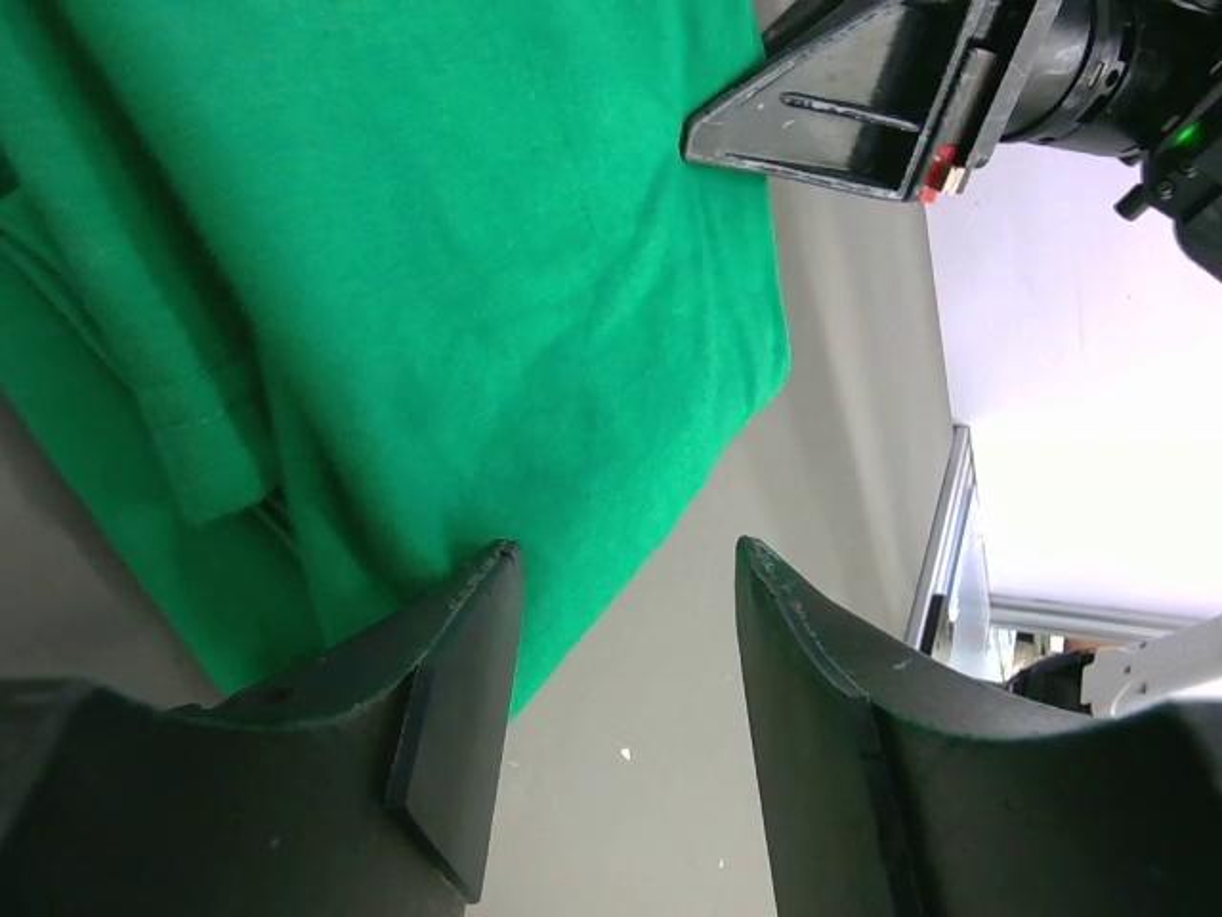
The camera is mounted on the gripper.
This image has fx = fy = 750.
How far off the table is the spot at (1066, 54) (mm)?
Approx. 115mm.
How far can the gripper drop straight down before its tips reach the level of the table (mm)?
Approx. 50mm.
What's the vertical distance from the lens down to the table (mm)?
Approx. 130mm.
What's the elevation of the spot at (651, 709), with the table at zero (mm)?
Approx. 0mm.
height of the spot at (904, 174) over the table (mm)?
Approx. 69mm.
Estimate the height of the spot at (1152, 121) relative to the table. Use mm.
Approx. 141mm.
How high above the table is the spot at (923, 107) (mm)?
Approx. 76mm.
